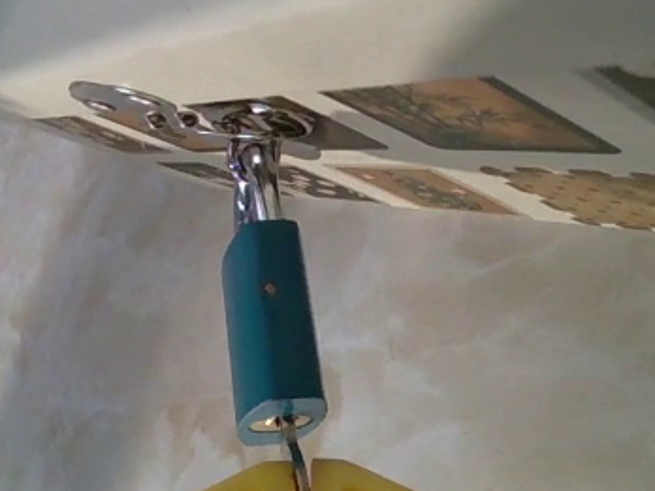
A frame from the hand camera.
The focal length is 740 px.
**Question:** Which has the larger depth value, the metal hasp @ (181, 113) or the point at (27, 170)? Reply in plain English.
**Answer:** Of the metal hasp @ (181, 113) and the point at (27, 170), the more distant from the viewpoint is the point at (27, 170).

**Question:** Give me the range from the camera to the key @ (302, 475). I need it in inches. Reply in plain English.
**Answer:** The depth at the key @ (302, 475) is 3.4 inches.

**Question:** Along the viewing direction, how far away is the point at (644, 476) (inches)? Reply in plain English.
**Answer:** In camera coordinates, the point at (644, 476) has a depth of 4.2 inches.

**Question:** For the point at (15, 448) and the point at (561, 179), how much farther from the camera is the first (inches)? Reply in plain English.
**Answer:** Compared with the point at (561, 179), the point at (15, 448) is farther from the lens by 8.3 inches.

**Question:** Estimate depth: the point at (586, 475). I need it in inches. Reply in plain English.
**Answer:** In this image, the depth of the point at (586, 475) is roughly 4.5 inches.

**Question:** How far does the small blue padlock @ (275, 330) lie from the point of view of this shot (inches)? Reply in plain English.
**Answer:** The depth at the small blue padlock @ (275, 330) is 3.5 inches.

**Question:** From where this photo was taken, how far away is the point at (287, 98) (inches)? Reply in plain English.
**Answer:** The camera's distance to the point at (287, 98) comes out to 3.4 inches.

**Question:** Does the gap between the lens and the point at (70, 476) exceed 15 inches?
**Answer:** No

